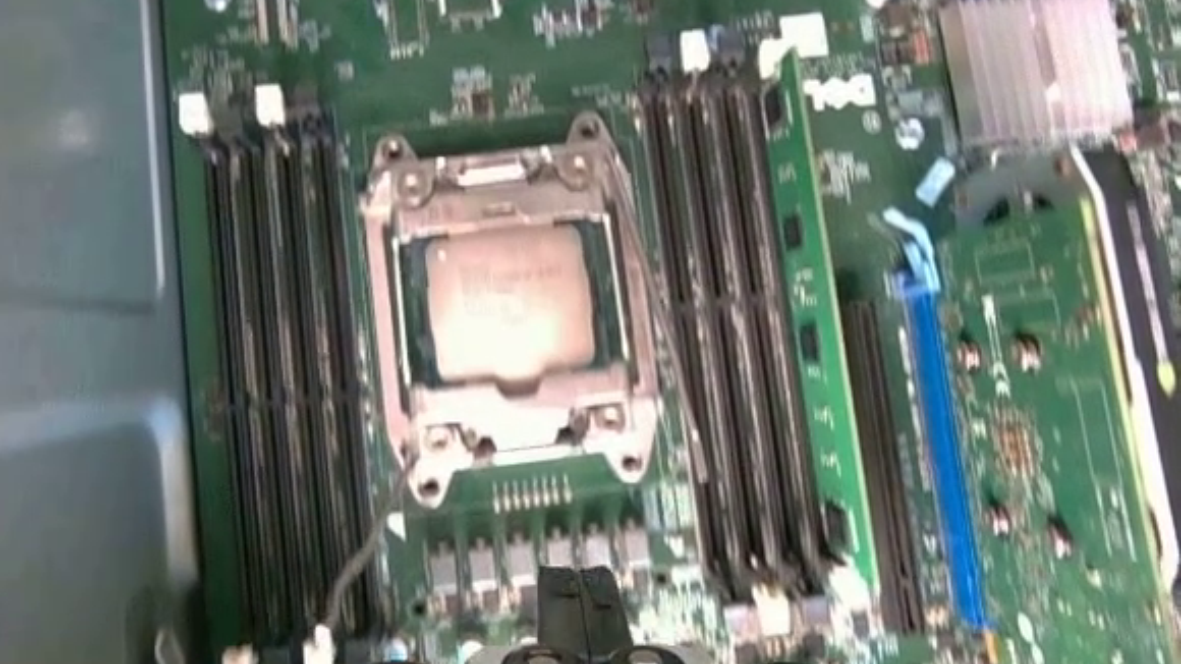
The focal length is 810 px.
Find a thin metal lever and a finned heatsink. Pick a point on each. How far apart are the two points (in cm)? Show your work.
Thin metal lever: pixel (363, 557), depth ≈ 21.5 cm
Finned heatsink: pixel (1037, 68), depth ≈ 22.2 cm
Difference in the image plane ≈ 22.8 cm
Depth difference = 22.2 - 21.5 = 0.7 cm
Total distance = √(difference in the image plane² + depth difference²) = √(22.8² + 0.7²) = 22.8 cm
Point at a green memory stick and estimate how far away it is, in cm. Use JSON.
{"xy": [799, 335], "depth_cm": 21.6}
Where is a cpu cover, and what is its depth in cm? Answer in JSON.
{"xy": [489, 182], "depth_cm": 22.2}
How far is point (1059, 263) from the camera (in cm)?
16.7
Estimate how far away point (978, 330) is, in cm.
19.8
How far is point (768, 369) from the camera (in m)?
0.22
